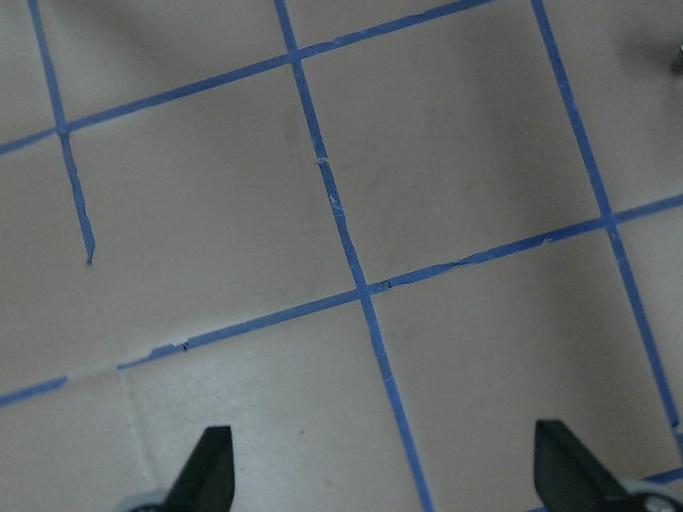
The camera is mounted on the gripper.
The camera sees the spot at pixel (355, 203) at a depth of 0.476 meters.
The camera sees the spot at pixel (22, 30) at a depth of 0.504 meters.
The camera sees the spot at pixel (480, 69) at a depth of 0.474 meters.
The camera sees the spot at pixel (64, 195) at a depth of 0.495 meters.
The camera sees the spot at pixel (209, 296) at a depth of 0.482 meters.
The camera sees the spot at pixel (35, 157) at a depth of 0.498 meters.
